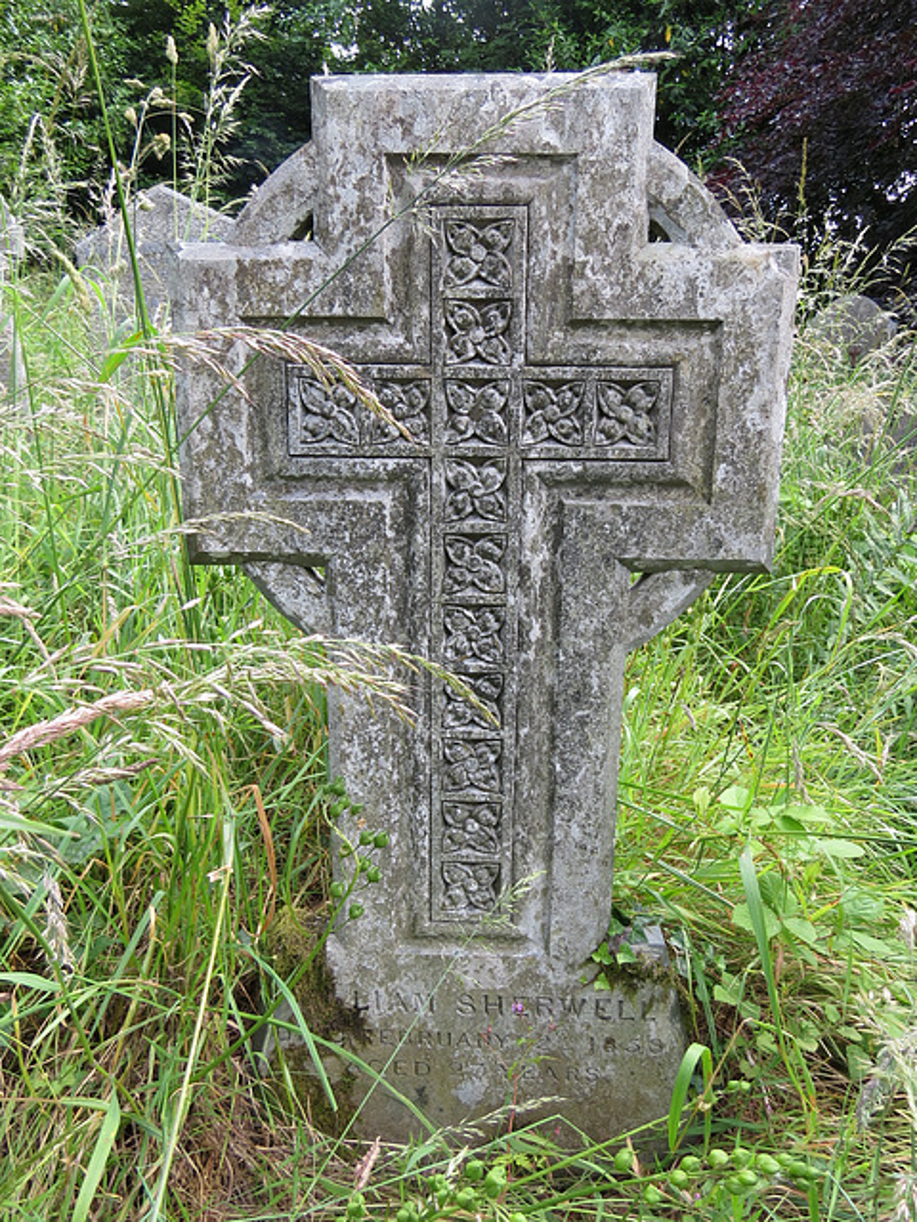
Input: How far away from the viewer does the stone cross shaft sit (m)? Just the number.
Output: 1.121
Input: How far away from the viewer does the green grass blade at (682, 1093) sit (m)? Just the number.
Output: 1.025
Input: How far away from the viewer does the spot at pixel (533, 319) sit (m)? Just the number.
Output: 1.070
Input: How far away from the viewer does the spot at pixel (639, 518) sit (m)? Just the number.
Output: 1.113
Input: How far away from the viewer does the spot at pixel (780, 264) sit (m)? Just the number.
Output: 1.058
